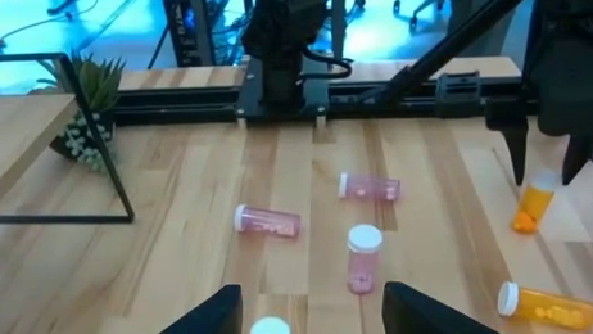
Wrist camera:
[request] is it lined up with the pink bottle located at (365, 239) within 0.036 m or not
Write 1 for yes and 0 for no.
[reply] 0
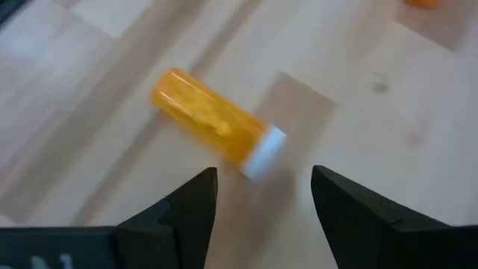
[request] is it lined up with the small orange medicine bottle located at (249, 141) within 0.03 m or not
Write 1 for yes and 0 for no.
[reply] 1
